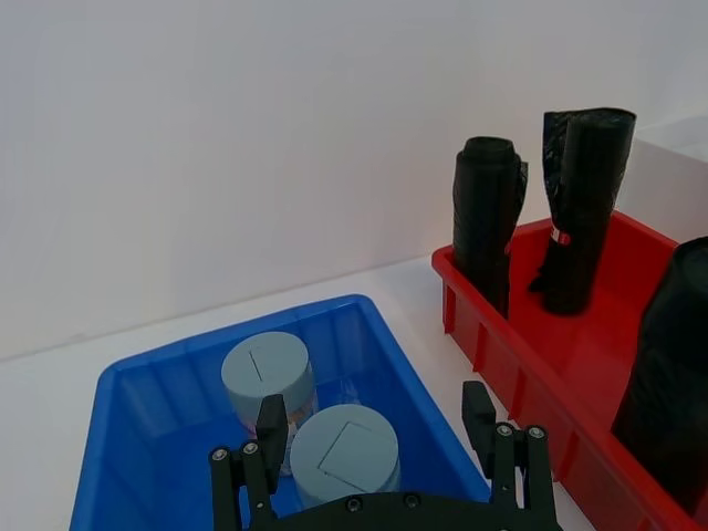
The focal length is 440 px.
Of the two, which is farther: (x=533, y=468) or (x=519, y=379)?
(x=519, y=379)

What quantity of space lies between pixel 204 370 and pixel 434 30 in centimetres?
31.7

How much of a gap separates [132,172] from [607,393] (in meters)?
0.389

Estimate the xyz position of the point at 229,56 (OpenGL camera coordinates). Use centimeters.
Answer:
(-9.4, 15.0, -32.1)

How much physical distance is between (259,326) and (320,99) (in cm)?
19.2

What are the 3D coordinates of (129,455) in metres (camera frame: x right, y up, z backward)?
(-0.125, -0.109, -0.239)

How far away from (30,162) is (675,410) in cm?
41.0

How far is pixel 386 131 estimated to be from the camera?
0.388 m

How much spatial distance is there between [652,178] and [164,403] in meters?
0.432

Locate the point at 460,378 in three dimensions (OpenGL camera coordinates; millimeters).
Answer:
(79, -90, -328)

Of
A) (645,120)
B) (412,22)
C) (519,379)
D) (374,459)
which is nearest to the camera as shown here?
(374,459)

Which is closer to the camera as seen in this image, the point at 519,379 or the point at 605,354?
the point at 519,379

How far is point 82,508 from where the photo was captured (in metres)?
0.186

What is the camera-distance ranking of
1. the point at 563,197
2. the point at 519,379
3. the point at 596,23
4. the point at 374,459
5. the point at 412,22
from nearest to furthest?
1. the point at 374,459
2. the point at 519,379
3. the point at 563,197
4. the point at 412,22
5. the point at 596,23

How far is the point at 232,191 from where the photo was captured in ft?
1.220

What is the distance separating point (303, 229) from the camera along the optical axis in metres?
0.411

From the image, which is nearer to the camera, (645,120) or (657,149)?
(657,149)

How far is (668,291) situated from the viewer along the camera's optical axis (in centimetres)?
15.9

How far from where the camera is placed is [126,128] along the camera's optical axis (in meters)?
0.323

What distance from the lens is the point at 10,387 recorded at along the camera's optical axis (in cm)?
35.4

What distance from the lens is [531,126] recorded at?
1.425ft

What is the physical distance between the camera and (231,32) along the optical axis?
1.028 ft

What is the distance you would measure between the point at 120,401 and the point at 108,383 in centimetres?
1.2
